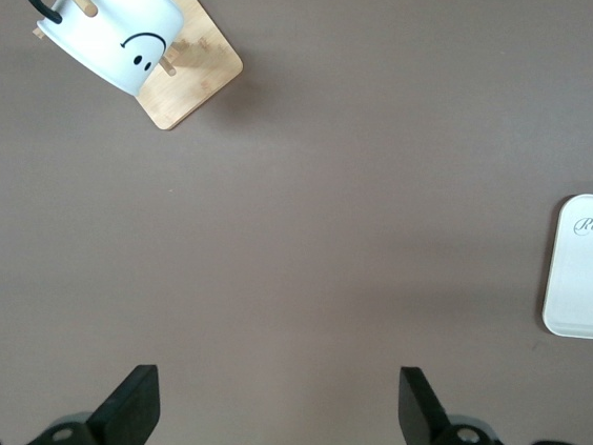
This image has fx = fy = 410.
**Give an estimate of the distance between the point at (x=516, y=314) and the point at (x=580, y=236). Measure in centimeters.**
I'd say 15.1 centimeters.

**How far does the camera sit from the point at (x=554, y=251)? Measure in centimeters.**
Roughly 60.7 centimeters from the viewpoint.

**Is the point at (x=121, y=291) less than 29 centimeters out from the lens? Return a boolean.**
false

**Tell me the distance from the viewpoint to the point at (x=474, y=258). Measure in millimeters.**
Somewhere near 621 millimeters.

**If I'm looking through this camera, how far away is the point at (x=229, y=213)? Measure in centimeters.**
The depth is 64.0 centimeters.

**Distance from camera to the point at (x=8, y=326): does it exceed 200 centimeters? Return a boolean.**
false

